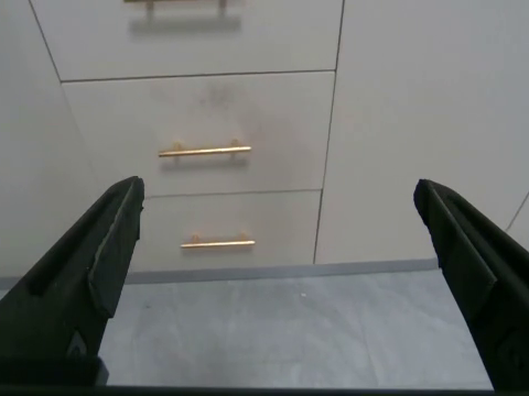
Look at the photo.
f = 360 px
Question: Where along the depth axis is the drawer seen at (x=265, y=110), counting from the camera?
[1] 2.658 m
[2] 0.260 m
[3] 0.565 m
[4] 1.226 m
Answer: [3]

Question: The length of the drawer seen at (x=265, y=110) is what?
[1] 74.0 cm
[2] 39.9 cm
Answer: [2]

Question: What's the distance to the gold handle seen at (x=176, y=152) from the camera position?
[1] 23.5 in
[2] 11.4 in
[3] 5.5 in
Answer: [1]

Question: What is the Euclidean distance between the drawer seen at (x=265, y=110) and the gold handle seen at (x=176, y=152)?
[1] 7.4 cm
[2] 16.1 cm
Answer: [2]

